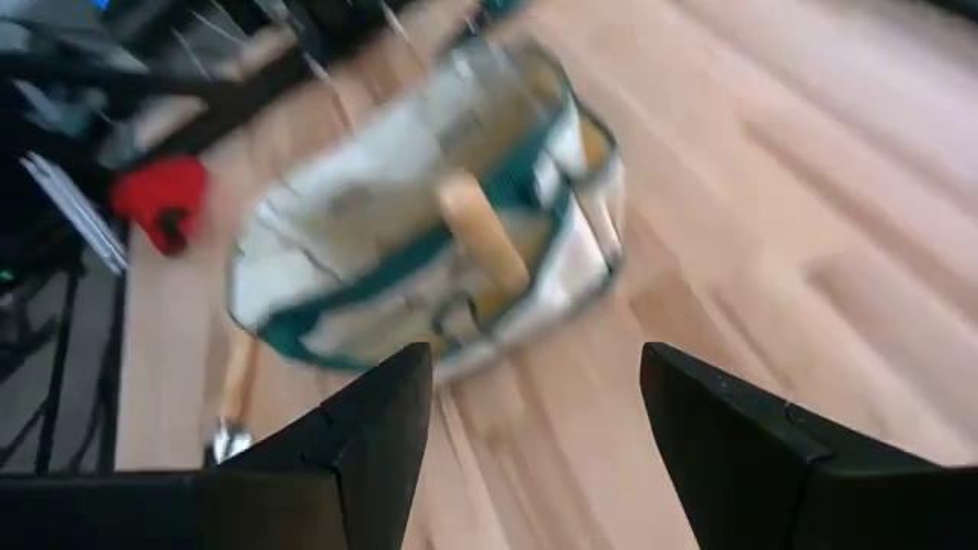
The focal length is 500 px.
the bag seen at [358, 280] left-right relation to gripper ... Left.
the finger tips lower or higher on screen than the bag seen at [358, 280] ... Lower.
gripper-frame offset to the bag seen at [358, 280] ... Left by 2.9 inches, then down by 0.9 inches, then forward by 4.2 inches.
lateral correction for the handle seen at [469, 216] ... Left by 0.9 inches.
